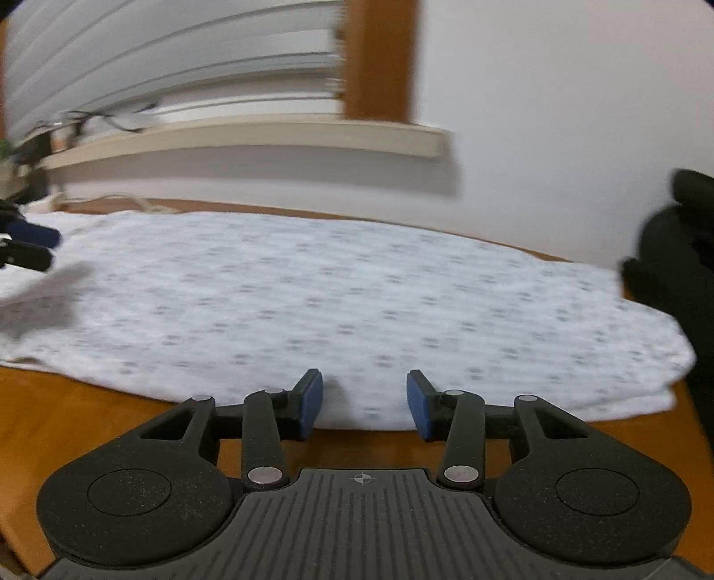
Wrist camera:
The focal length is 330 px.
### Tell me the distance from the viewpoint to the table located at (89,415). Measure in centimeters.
The camera is 13 cm from the table located at (89,415).

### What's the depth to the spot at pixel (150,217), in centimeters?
I'd estimate 32 cm.

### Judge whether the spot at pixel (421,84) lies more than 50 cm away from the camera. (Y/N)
N

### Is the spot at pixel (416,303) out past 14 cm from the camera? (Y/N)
Y

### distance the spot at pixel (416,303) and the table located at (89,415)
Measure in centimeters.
I get 22 cm.

